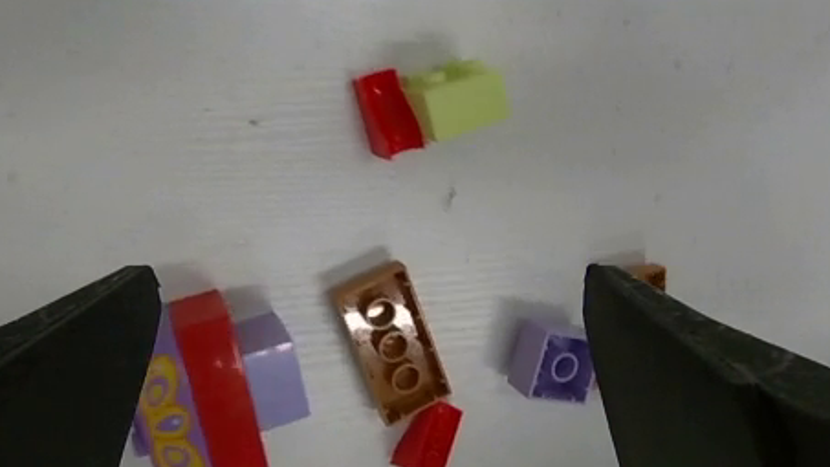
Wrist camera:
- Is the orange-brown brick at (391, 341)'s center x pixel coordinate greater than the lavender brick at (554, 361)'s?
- No.
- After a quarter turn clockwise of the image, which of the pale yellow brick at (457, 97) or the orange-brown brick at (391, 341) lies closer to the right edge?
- The pale yellow brick.
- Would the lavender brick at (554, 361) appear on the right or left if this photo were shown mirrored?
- Left.
